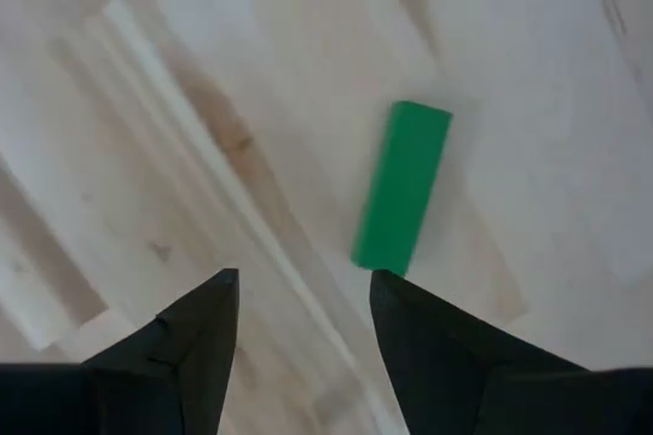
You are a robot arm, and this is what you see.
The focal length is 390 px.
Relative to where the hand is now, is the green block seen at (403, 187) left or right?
right
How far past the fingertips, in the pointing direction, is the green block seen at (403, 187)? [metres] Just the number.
0.072
